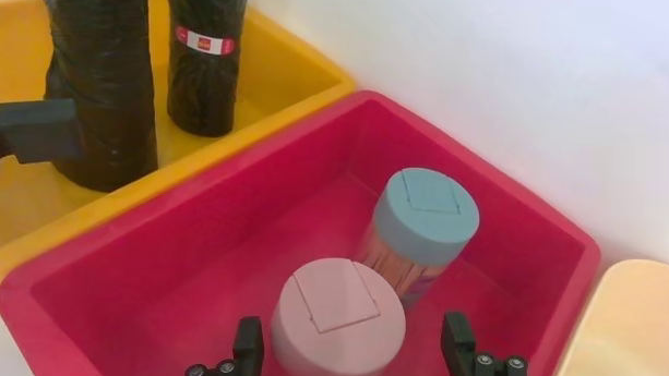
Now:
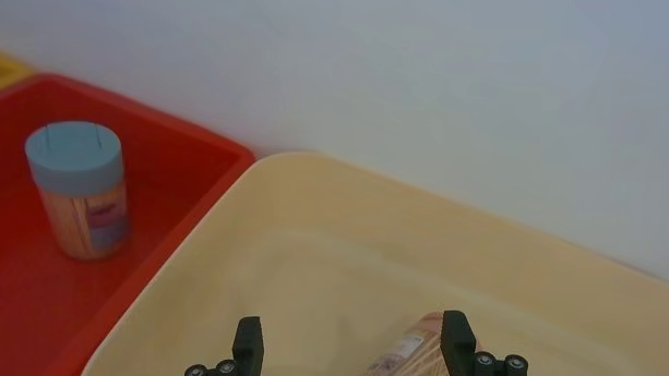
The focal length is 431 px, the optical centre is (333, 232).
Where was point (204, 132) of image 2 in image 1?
[543, 208]
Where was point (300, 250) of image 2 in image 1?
[600, 374]
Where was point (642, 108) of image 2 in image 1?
out of view
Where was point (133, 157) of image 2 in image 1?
hidden
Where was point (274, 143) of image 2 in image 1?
[615, 239]
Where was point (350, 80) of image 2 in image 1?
out of view
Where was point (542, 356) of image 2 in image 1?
out of view
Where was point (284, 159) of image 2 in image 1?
[642, 273]
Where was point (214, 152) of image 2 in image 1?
[551, 237]
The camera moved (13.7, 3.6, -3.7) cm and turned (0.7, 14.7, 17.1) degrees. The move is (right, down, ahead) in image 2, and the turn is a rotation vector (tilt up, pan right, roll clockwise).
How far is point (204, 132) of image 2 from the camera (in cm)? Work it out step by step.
Same point in image 1: (543, 208)
Lens distortion: small
With the camera's turn undone = (543, 208) rotated by (-0.7, -14.7, -17.1) degrees = (406, 175)
Disparity in x = 406 - 204 = 202 px
Pixels from centre = 406 - 333 = 73 px
Depth = (focal length × move right - pixels from centre × move ahead) / disparity = (431 × 13.7 - 73 × (-3.7)) / 202 = (5904.7 - (-270.1)) / 202 = 6174.8 / 202 = 30.6 cm
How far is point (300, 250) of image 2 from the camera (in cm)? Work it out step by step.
Same point in image 1: (600, 374)
Lens distortion: small
With the camera's turn undone = (600, 374) rotated by (-0.7, -14.7, -17.1) degrees = (493, 303)
Disparity in x = 493 - 300 = 193 px
Pixels from centre = 493 - 333 = 160 px
Depth = (focal length × move right - pixels from centre × move ahead) / disparity = (431 × 13.7 - 160 × (-3.7)) / 193 = (5904.7 - (-592)) / 193 = 6496.7 / 193 = 33.7 cm
